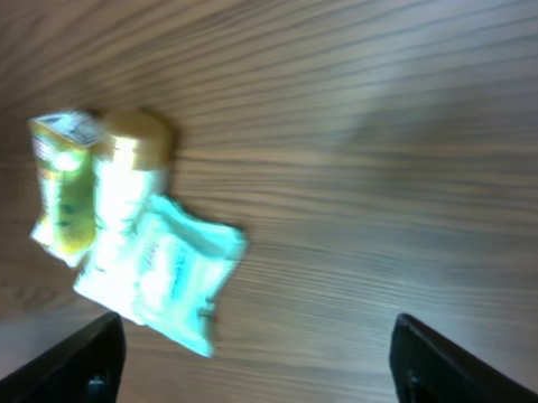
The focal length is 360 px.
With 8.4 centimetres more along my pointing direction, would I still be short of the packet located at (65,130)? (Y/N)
Y
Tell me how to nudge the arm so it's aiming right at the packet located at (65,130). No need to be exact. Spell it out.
left fourteen centimetres, up one centimetre
